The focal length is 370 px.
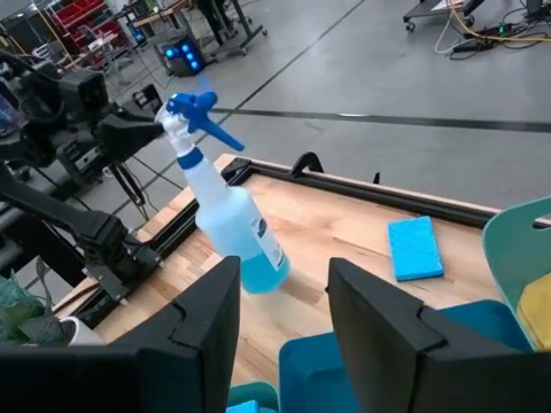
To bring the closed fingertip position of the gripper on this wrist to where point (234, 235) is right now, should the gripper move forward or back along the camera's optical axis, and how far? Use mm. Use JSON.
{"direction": "forward", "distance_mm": 390}

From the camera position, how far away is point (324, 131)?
2696 millimetres

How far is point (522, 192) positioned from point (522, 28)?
168.0cm

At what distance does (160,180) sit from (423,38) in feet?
8.279

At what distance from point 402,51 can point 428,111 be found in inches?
41.69

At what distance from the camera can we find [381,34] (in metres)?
3.578

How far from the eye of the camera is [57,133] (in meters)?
0.515

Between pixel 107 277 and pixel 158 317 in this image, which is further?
pixel 107 277

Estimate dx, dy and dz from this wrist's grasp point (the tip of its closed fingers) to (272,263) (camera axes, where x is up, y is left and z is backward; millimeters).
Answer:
(-64, 8, -437)

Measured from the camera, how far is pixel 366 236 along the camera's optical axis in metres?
0.629

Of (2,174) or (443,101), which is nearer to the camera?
(2,174)

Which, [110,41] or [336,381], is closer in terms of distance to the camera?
[336,381]

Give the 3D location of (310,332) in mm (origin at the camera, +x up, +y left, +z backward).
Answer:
(-180, -49, -538)

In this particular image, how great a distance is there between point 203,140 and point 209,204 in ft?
10.243

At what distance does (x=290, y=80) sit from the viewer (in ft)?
11.956

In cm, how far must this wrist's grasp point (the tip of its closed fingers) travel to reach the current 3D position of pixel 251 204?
40.0

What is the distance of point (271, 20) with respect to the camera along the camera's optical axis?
555.0 centimetres

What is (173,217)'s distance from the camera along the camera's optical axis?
88.0 cm

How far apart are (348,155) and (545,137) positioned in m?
0.979

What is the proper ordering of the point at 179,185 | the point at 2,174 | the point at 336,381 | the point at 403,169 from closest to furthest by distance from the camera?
the point at 336,381 → the point at 2,174 → the point at 403,169 → the point at 179,185

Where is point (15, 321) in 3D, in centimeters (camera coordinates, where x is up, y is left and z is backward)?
(-17.0, 38.3, -52.1)

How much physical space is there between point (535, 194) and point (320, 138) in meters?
1.353

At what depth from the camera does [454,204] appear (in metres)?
0.591

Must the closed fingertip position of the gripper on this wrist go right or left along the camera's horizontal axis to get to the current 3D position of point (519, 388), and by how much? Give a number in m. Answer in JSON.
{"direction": "right", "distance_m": 0.023}

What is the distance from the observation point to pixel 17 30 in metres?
4.945

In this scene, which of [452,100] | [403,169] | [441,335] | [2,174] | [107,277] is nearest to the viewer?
[441,335]

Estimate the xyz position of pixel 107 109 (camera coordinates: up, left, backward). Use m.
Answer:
(0.128, 0.222, -0.478)
